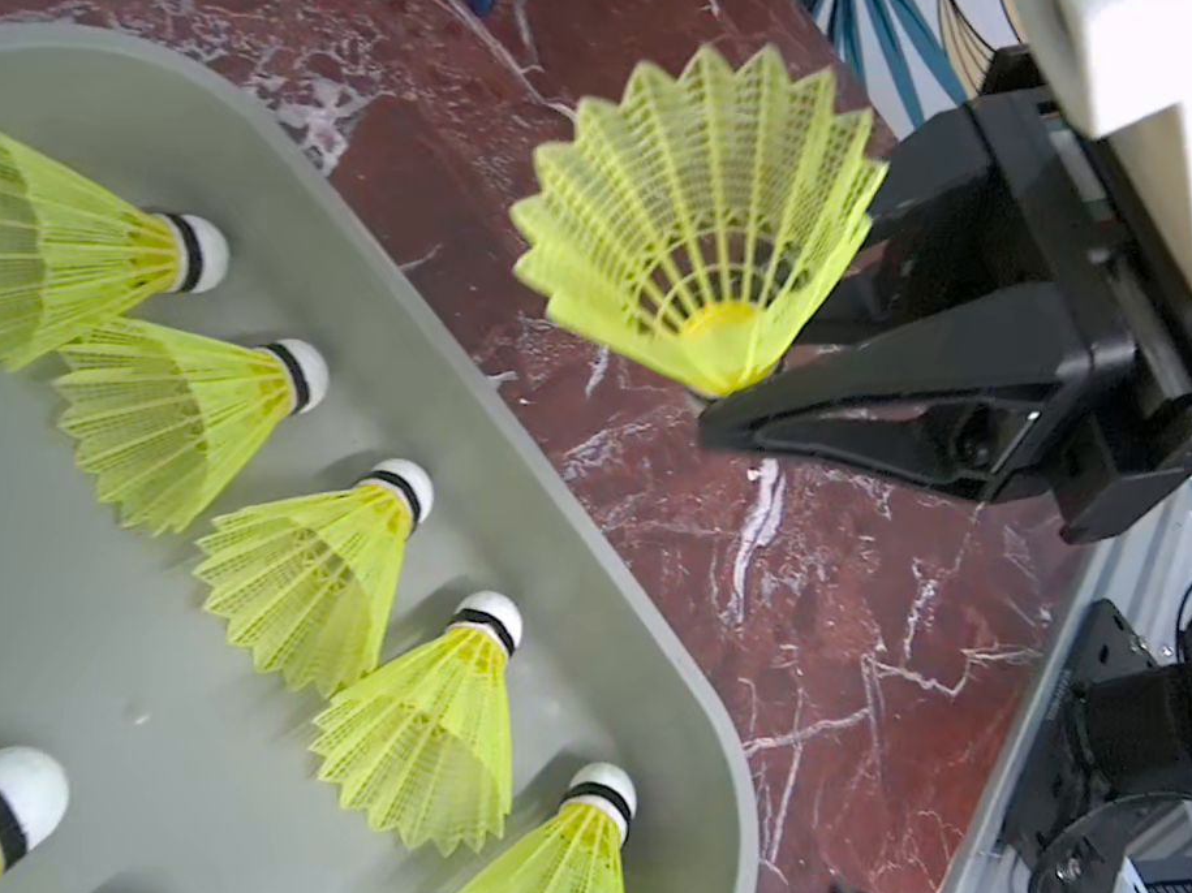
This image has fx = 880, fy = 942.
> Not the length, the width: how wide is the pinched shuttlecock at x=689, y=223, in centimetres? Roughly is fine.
Best guess: 6 cm.
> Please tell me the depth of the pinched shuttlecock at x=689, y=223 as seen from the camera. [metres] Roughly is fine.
I'd say 0.18 m.
